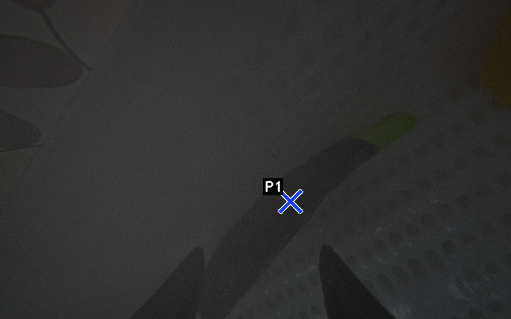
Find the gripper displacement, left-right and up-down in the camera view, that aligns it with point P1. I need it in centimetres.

1.7 cm to the right; 2.3 cm up

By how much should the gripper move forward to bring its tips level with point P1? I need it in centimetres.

1.4 cm

